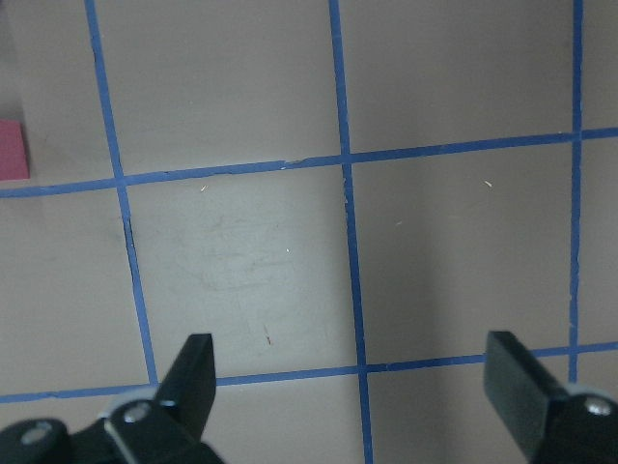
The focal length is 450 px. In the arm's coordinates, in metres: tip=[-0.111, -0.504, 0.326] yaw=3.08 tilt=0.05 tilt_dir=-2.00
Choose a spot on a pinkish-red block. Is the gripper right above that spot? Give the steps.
Pinkish-red block: pixel (14, 164)
Spot straight below the gripper: (329, 216)
Error right in the image ≈ -0.320 m
Error up in the image ≈ 0.062 m
Image right, in the arm's axes = (cos(yaw), sin(yaw)) = (cos(3.08), sin(3.08)) = (-0.998, 0.062)
Image up, in the arm's axes = (-sin(yaw), cos(yaw)) = (-0.062, -0.998)
Move = error right × image right + error up × image up = -0.320 × (-0.998, 0.062) + 0.062 × (-0.062, -0.998) = (0.316, -0.082) m
New position = tip + move = (-0.111, -0.504) + (0.316, -0.082) = (0.205, -0.586) m
Length of the move = √(0.316² + (-0.082)²) = 0.326 m
Lined up (within 0.02 m)? 0.326 ≥ 0.02, so no
